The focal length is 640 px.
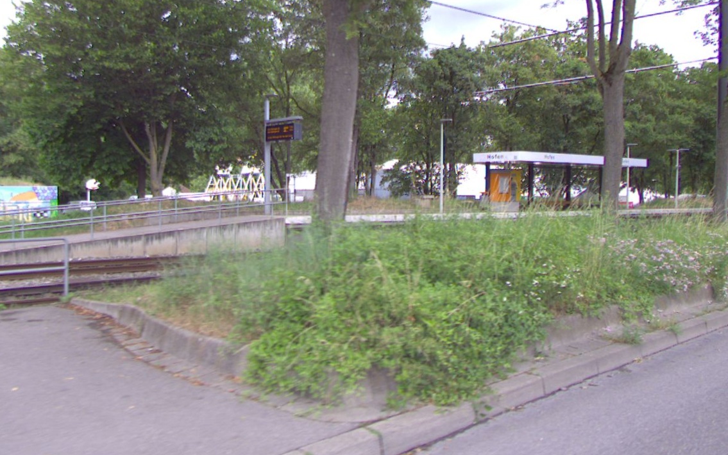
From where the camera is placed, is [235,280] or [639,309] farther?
[639,309]

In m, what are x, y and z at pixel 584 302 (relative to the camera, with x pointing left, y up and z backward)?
(-2.36, -0.77, -7.20)

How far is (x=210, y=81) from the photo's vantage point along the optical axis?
26005mm

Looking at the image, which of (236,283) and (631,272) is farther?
(631,272)

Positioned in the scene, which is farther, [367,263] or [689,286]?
[689,286]

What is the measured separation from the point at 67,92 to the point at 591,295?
1870cm

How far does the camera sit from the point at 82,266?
1366cm

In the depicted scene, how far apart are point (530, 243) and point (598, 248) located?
60.3 inches

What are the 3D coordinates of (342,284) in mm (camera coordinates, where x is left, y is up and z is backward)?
(184, -446, -5227)

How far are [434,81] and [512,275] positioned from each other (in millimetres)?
30033

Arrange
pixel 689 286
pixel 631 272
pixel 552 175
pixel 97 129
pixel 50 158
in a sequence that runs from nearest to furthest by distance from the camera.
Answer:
pixel 631 272, pixel 689 286, pixel 50 158, pixel 97 129, pixel 552 175

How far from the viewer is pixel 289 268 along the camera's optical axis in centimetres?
569

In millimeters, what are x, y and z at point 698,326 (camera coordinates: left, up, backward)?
(-3904, -1116, -7993)

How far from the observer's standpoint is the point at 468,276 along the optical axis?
5.95m

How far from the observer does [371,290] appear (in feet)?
17.6

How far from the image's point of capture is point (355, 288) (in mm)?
5143

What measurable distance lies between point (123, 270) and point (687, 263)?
36.7ft

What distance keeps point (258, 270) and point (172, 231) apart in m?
13.2

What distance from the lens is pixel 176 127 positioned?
24.5 m

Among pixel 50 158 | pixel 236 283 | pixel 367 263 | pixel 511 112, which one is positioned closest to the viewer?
pixel 367 263

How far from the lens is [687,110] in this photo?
4820 cm

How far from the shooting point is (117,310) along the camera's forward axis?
302 inches

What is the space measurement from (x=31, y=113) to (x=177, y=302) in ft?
54.2
